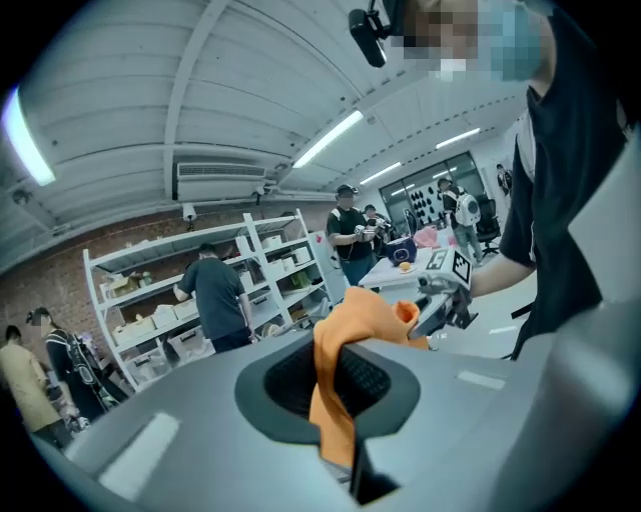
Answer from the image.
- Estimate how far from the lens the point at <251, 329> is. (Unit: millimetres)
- approx. 1214 mm
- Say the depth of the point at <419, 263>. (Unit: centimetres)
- approx. 116.6 cm
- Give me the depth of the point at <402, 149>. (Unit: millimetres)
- approx. 2965 mm
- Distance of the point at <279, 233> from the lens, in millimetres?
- approx. 3024 mm
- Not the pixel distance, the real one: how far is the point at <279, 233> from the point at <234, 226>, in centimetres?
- approx. 127.2 cm
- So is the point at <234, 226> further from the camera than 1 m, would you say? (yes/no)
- yes
